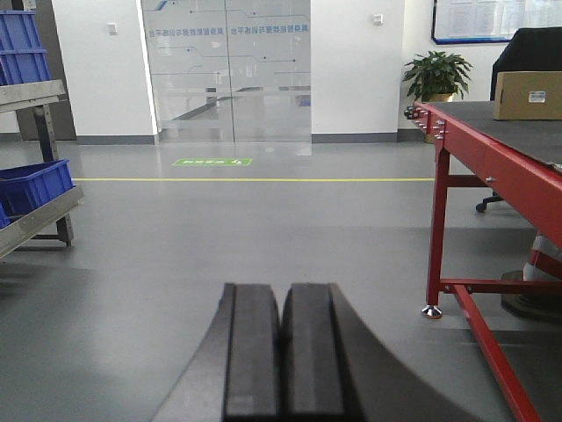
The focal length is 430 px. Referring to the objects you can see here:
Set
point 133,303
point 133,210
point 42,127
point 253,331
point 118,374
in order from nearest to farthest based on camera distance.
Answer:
point 253,331
point 118,374
point 133,303
point 42,127
point 133,210

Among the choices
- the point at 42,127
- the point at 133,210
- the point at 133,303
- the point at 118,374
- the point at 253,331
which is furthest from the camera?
the point at 133,210

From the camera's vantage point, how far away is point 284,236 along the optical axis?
93.47 inches

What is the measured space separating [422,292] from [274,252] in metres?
0.73

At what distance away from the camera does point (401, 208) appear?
269.8 centimetres

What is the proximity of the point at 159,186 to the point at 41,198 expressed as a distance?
4.217 ft

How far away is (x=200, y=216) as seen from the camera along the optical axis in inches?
105.96

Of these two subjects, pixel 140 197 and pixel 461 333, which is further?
pixel 140 197

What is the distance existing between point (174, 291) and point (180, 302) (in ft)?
0.34

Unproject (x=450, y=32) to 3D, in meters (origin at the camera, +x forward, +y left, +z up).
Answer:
(4.276, -1.624, 1.593)

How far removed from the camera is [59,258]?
2241 mm

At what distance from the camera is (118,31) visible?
14.635 ft

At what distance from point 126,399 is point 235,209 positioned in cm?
156.7

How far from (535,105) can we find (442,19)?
322.6 centimetres

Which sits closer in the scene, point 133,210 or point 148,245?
point 148,245

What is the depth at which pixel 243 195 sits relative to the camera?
119.85 inches

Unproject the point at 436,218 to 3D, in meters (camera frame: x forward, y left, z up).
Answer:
(1.650, -0.580, -0.080)

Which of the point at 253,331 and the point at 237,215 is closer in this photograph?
the point at 253,331

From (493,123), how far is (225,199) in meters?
1.93

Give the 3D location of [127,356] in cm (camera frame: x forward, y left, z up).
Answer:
(150.1, 52.6, -54.3)

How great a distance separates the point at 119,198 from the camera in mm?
3112

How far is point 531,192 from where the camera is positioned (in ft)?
2.81

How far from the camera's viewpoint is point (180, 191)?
3209 millimetres
